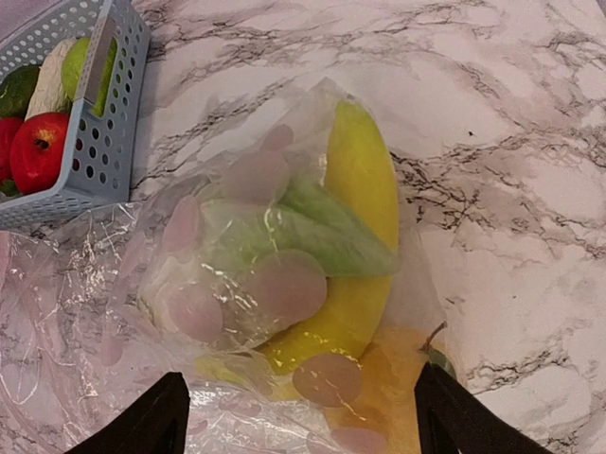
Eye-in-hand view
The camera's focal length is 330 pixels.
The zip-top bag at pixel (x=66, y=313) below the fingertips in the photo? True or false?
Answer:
False.
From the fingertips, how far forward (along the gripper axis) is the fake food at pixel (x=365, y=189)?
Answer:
Approximately 7.0 cm.
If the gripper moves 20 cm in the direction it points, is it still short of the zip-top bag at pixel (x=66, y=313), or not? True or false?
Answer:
False.
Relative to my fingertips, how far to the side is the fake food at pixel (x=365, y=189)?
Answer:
2.8 cm right, more or less.
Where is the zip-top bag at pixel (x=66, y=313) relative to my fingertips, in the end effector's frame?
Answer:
The hand-frame displacement from the fingertips to the zip-top bag at pixel (x=66, y=313) is 21.3 cm left, 9.3 cm down and 11.9 cm forward.
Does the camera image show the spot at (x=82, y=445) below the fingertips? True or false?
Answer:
True.
